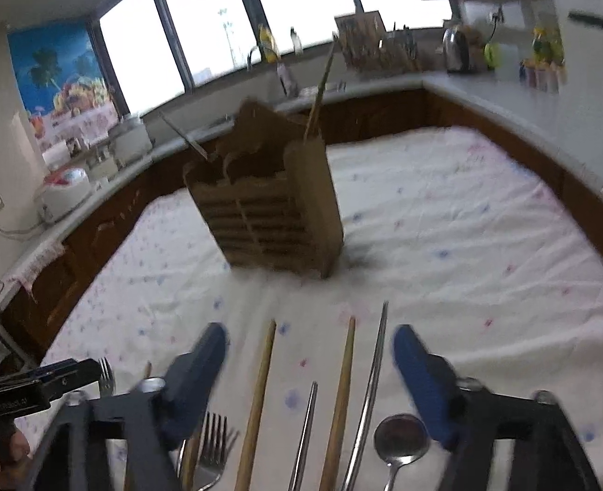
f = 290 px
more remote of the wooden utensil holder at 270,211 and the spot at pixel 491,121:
the spot at pixel 491,121
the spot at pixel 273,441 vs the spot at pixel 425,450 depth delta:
36 millimeters
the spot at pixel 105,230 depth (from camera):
1044 millimeters
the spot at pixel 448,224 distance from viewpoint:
295 millimeters
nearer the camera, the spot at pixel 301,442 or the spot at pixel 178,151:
the spot at pixel 301,442
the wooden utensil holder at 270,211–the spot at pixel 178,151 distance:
1315 millimeters
